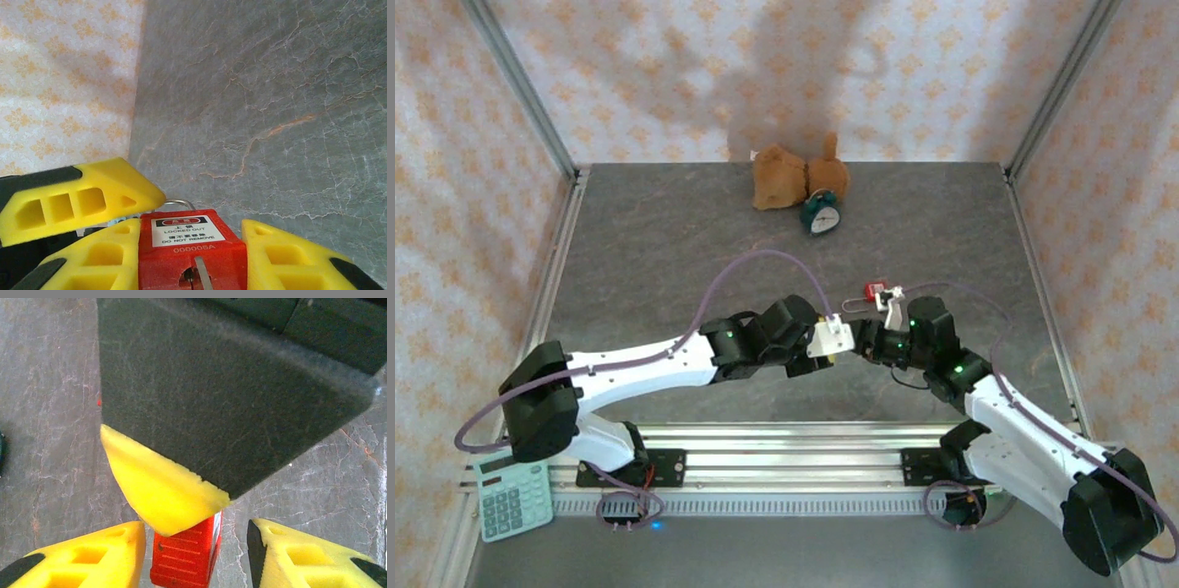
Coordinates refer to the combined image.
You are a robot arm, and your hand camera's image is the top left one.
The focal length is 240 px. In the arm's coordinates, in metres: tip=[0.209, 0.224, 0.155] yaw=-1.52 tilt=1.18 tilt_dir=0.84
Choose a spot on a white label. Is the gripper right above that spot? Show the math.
White label: pixel (190, 232)
Spot straight below the gripper: (197, 232)
Gap right in the picture ≈ 0.007 m (measured in the arm's xy plane; from this camera angle, the point appears left of the landing spot)
Gap up in the picture ≈ 0.000 m
Picture right, in the arm's axes = (cos(yaw), sin(yaw)) = (cos(-1.52), sin(-1.52)) = (0.051, -0.999)
Picture up, in the arm's axes = (-sin(yaw), cos(yaw)) = (0.999, 0.051)
Move = gap right × picture right + gap up × picture up = 0.007 × (0.051, -0.999) + 0.000 × (0.999, 0.051) = (0.000, -0.007) m
Target = tip + move = (0.209, 0.224) + (0.000, -0.007) = (0.209, 0.217) m
Distance to move = √(0.000² + (-0.007)²) = 0.007 m
Lined up (within 0.02 m)? 0.007 < 0.02, so yes
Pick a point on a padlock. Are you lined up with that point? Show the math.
Padlock: pixel (190, 259)
Spot straight below the gripper: (197, 232)
Gap right in the picture ≈ 0.018 m (measured in the arm's xy plane; from this camera angle, the point appears left of the landing spot)
Gap up in the picture ≈ -0.007 m
Picture right, in the arm's axes = (cos(yaw), sin(yaw)) = (cos(-1.52), sin(-1.52)) = (0.051, -0.999)
Picture up, in the arm's axes = (-sin(yaw), cos(yaw)) = (0.999, 0.051)
Move = gap right × picture right + gap up × picture up = 0.018 × (0.051, -0.999) + (-0.007) × (0.999, 0.051) = (-0.006, -0.018) m
Target = tip + move = (0.209, 0.224) + (-0.006, -0.018) = (0.203, 0.206) m
Distance to move = √((-0.006)² + (-0.018)²) = 0.019 m
Lined up (within 0.02 m)? 0.019 < 0.02, so yes
